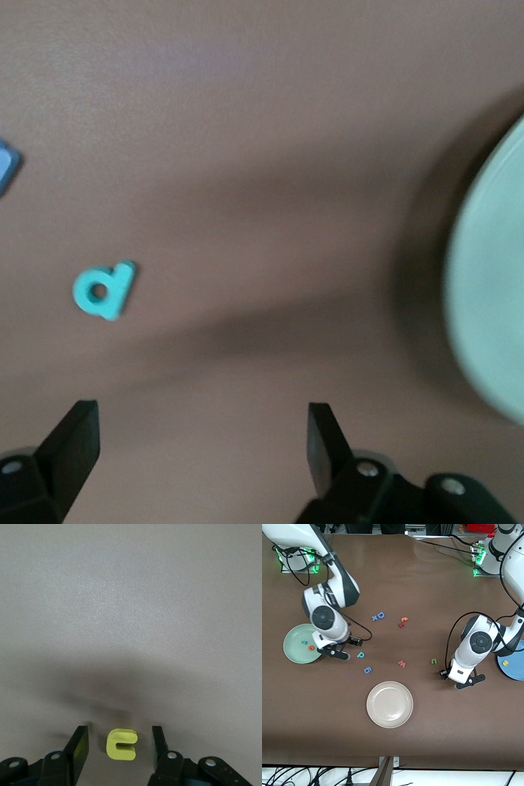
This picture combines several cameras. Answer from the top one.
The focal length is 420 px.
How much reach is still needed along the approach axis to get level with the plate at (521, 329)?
6.4 centimeters more.
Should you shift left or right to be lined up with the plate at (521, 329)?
Hmm, right.
